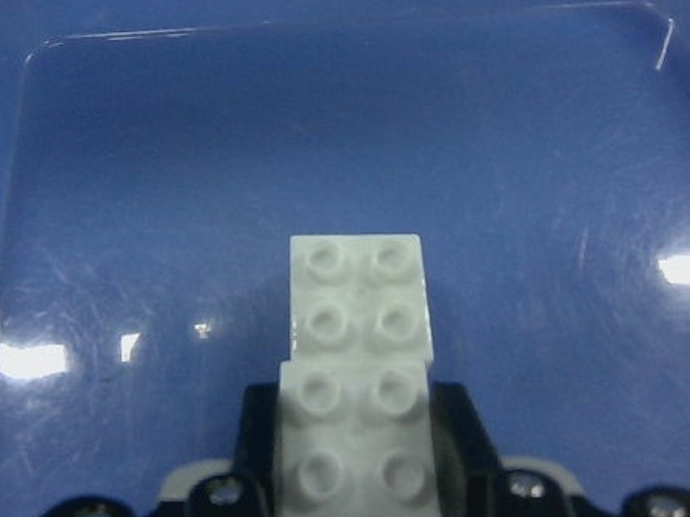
Question: Tell me the up/down offset of the blue tray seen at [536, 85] relative to the end effector's line of sight in the wrist image. Use cm. Number only. Positive means down.
Answer: -8.0

Question: L/R offset to the blue tray from the tips? Use cm. Number only. Use signs: + is right.
Answer: 6.3

Question: how far forward must the claw go to be level with the blue tray
Use cm. Number only.
Answer: 7.6

